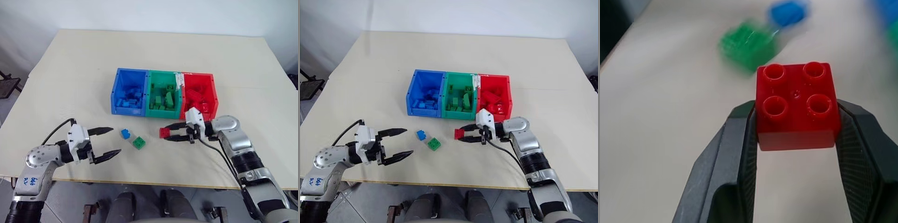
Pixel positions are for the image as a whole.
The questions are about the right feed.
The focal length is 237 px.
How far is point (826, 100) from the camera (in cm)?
8.6
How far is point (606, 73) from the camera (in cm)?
18.4
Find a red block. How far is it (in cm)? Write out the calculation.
Position in the image: (796, 106)
Edge pixels: (794, 64), (799, 149)
Size in the image = √((799 - 794)² + (149 - 64)²) = 85 px
Real size ≈ 3.4 cm
Distance = focal length × real size / size in the image = 237 × 3.4 / 85 = 9.5 cm
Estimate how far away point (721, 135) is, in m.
0.070
